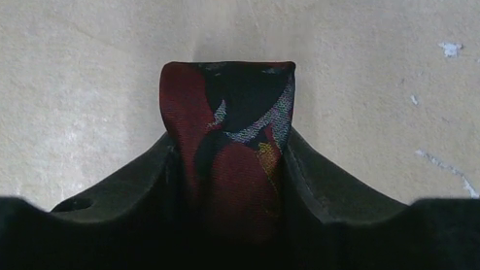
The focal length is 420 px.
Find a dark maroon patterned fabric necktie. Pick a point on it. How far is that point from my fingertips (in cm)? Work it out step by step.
Where the fingertips would meet: at (231, 125), depth ≈ 15.0 cm
Dark maroon patterned fabric necktie: at (226, 99), depth ≈ 11.2 cm
Ahead = object depth − fingertip depth = 11.2 − 15.0 = -3.8 cm
Right of the fingertips ≈ -0.1 cm
Down from the fingertips ≈ -1.1 cm
Straight-line distance = √(ahead² + right² + down²) = √((-3.8)² + (-0.1)² + (-1.1)²) = 4.0 cm
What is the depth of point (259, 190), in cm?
10.5
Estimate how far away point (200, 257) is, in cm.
10.8
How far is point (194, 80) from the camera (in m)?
0.117
